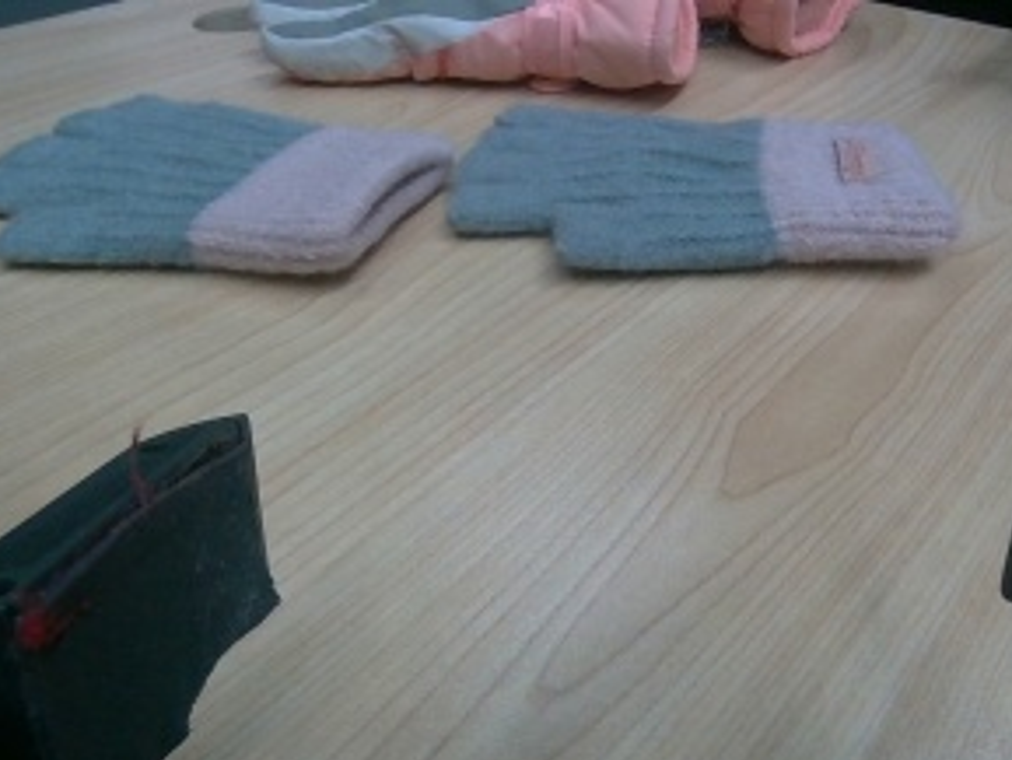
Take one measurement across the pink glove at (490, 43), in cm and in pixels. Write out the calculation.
True size ≈ 18.5 cm
Endpoints: (264, 43), (695, 43)
Size in pixels = 695 - 264 = 431 px
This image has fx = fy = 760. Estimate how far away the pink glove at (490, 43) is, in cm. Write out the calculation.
Depth = focal length · true size / size in pixels = 760 · 18.5 / 431 = 32.6 cm
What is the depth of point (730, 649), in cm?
13.7
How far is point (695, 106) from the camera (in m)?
0.320
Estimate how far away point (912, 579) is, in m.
0.147
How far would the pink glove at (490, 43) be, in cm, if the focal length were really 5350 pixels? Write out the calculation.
Depth = focal length · true size / size in pixels = 5350 · 18.5 / 431 = 229.6 cm
